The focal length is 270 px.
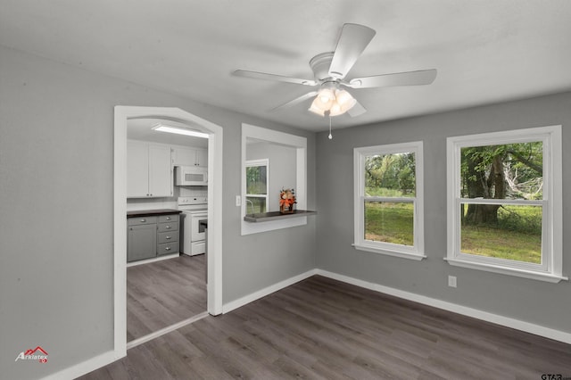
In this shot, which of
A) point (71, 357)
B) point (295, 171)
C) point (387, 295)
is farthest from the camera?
point (295, 171)

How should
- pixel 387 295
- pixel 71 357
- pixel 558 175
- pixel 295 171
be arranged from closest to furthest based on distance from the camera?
pixel 71 357
pixel 558 175
pixel 387 295
pixel 295 171

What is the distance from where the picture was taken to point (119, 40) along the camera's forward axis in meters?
1.69

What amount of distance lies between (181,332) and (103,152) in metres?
1.85

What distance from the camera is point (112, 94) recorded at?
87.6 inches

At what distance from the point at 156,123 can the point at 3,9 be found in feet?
8.34

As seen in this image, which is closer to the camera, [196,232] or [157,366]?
[157,366]

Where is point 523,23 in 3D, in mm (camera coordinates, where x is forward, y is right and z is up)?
(1474, 1304, 913)

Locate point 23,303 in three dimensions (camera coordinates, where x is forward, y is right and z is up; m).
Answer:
(1.84, -1.80, -0.78)

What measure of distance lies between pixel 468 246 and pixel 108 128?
12.7 feet

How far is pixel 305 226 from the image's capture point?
429 cm

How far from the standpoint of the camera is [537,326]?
8.71ft

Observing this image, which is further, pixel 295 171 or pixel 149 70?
pixel 295 171

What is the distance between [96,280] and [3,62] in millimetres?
1644

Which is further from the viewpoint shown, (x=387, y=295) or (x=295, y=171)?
(x=295, y=171)

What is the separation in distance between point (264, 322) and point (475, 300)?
2.37 metres

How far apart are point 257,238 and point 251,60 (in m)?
2.22

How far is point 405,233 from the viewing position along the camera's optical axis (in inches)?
142

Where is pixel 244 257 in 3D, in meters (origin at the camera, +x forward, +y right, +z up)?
(3.33, -0.50, -0.84)

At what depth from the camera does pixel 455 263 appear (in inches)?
123

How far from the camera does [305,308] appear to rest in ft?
10.6

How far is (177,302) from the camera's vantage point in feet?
11.0

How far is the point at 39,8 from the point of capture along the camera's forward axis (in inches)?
54.5
